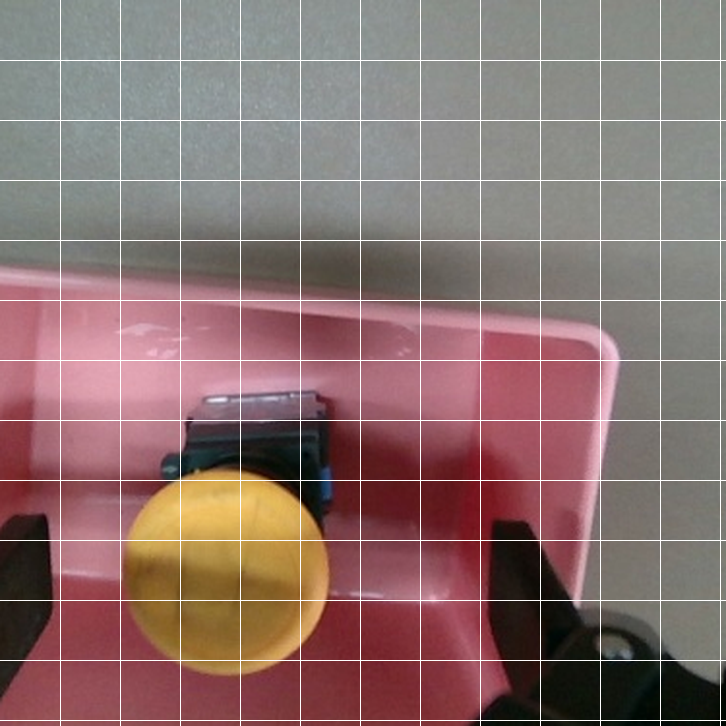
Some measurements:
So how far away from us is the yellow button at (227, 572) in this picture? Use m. Approximately 0.135 meters.
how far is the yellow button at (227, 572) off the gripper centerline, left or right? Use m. Left 0.007 meters.
